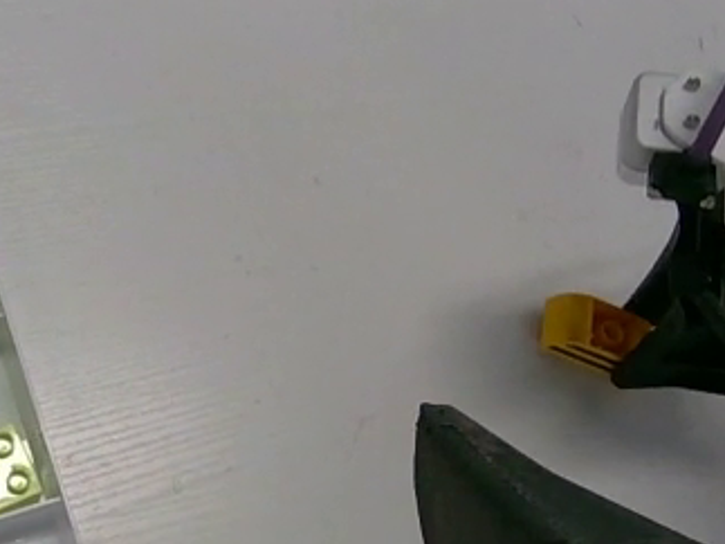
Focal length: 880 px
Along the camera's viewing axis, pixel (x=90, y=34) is 46.8 centimeters out.
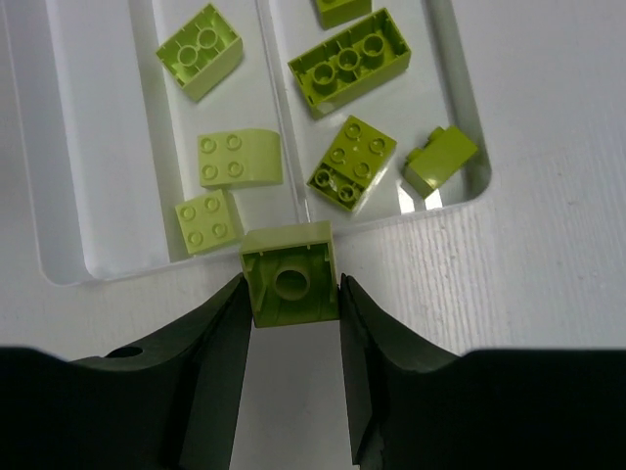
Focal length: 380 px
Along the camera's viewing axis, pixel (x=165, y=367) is 6.1 centimeters out.
